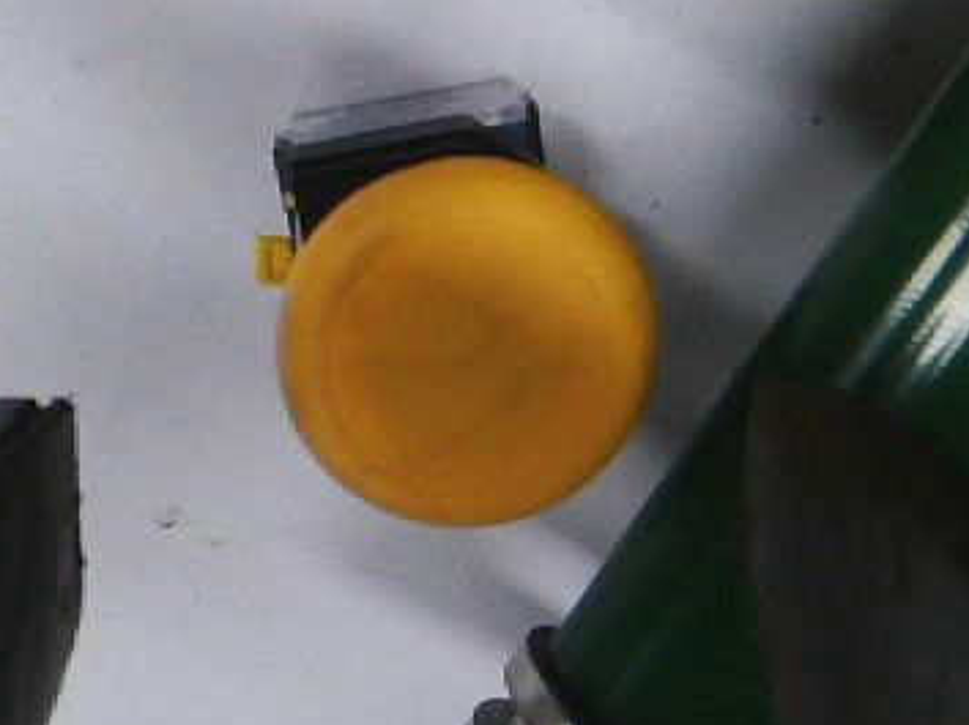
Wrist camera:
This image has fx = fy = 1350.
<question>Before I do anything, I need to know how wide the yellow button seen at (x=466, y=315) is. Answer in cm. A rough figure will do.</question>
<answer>4</answer>
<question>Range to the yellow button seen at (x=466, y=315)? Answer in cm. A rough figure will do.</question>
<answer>13</answer>
